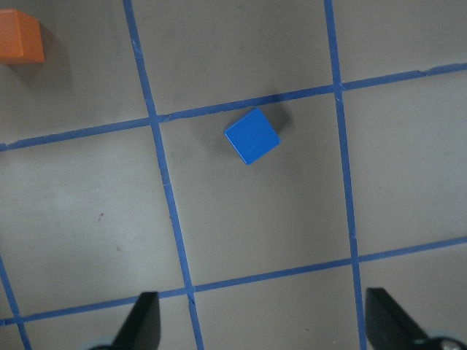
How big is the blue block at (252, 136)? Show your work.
Physical span ≈ 4.9 cm
Opposite edges: (240, 118), (264, 153)
Span in the image = √((264 - 240)² + (153 - 118)²) = 42 px
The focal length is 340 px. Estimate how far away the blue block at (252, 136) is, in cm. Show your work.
Depth = focal length · physical span / span in the image = 340 · 4.9 / 42 = 39.7 cm
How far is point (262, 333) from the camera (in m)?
0.500
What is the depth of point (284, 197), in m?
0.460
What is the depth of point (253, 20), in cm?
41.3
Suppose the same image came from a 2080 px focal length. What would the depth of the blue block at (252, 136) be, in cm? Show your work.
Depth = focal length · physical span / span in the image = 2080 · 4.9 / 42 = 242.7 cm
